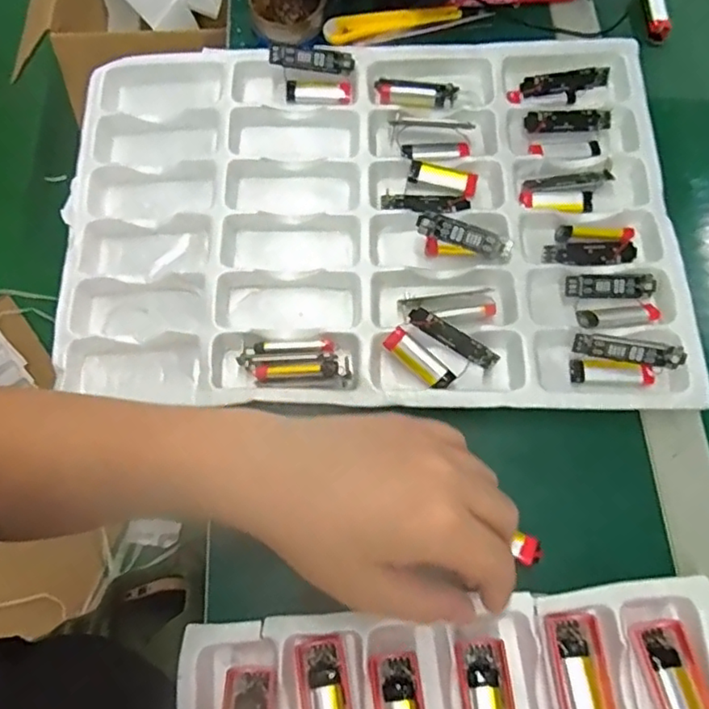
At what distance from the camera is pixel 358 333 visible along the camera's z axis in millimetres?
426

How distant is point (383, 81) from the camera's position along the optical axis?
506 mm

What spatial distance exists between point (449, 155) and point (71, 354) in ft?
1.09

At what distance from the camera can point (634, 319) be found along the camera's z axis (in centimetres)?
43.2

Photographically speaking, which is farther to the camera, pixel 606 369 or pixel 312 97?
pixel 312 97

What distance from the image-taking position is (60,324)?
0.44m

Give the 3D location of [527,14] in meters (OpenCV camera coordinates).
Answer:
(0.162, -0.318, 0.569)

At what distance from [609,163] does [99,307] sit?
413 mm

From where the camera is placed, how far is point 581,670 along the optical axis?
34.5cm

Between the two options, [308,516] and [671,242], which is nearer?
[308,516]

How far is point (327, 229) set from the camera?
0.47m

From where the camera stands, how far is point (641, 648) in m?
0.35

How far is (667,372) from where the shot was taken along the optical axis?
0.41m

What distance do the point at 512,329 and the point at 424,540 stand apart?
20.3 cm

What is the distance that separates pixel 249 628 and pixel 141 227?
0.30 meters

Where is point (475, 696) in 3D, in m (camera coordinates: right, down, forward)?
(0.070, 0.197, 0.345)

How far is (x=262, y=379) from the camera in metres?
0.41

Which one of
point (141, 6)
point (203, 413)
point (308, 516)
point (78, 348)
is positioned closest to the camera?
point (308, 516)

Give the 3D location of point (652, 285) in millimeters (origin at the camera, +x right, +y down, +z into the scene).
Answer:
(219, -51, 444)

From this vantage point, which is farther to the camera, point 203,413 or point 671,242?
point 671,242

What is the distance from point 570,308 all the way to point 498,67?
21.7 cm

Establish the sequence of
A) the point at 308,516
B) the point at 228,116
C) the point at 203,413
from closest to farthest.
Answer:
the point at 308,516, the point at 203,413, the point at 228,116

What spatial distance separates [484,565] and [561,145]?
1.180ft
